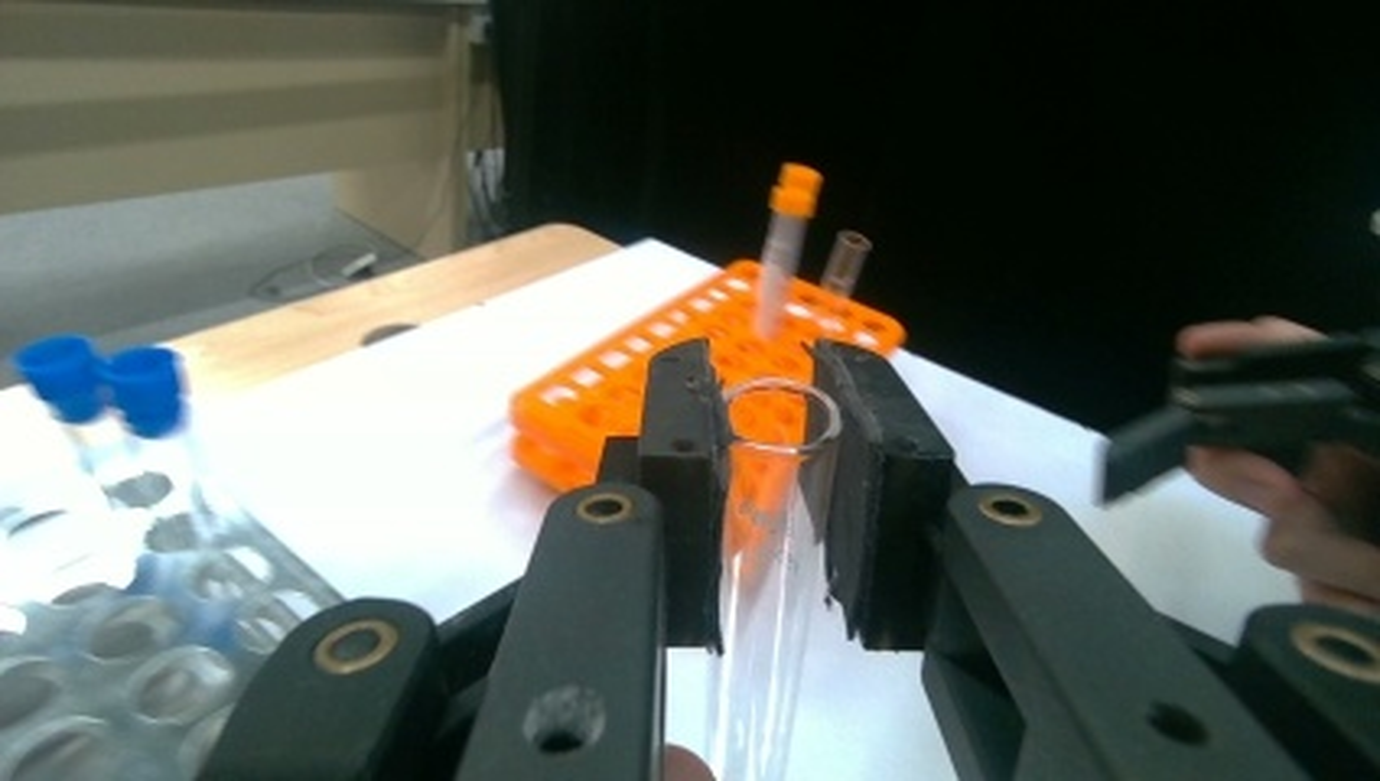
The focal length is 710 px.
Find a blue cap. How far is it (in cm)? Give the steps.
Position in the image: (53, 362)
Opposite edges: (58, 336), (58, 418)
Size in the image = 418 - 336 = 82 px
Physical size ≈ 2.1 cm
Depth = focal length * physical size / size in the image = 710 * 2.1 / 82 = 18.2 cm
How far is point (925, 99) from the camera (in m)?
1.013
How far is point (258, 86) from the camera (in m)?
1.357
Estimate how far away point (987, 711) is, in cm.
7.3
